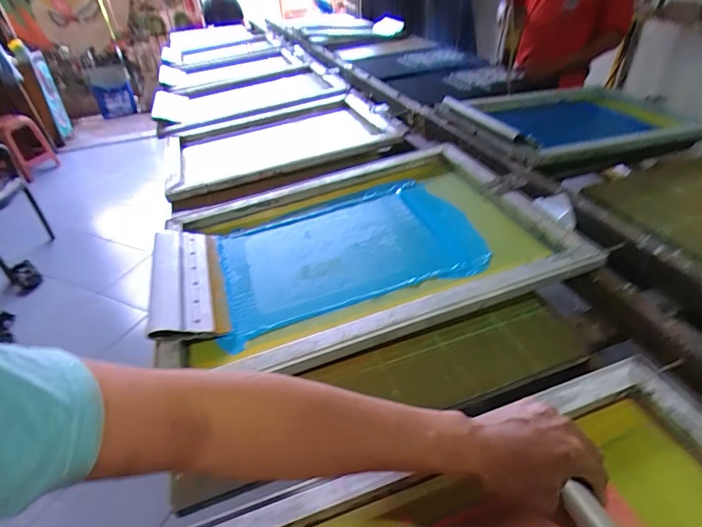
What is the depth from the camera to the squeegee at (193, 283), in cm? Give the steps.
Edge pixels: (187, 232), (187, 334)
Real size across the line of sight ≈ 18.8 cm
Size in the image = 334 - 232 = 102 px
Focal length ≈ 410 px
Distance = focal length × real size / size in the image = 410 × 18.8 / 102 = 75.6 cm
